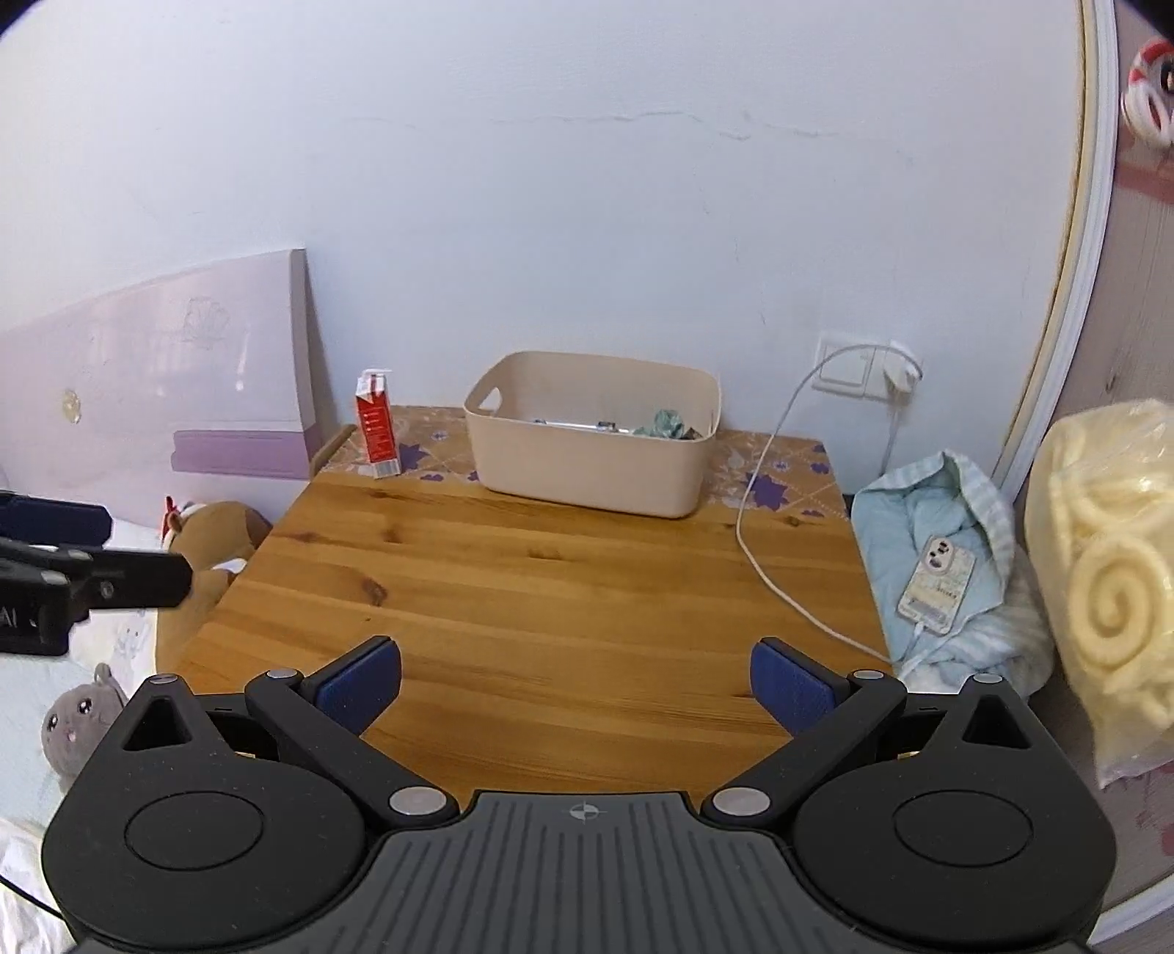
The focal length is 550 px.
> Is the box at 556,439 narrow enough to fit between the fingers when they open to 6 inches?
No.
> Which way does the orange patterned cloth at 797,481 need to move, left or right, to be horizontally centred in the photo?
Left.
> In terms of the image's left and right, which way does the orange patterned cloth at 797,481 go to reach the brown plush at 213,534?
Left.
> Which 3D move takes the orange patterned cloth at 797,481 to the box at 556,439, stated as camera left/right, up/down and forward/back distances?
Left: 12.4 inches, then up: 1.4 inches, then back: 4.6 inches.
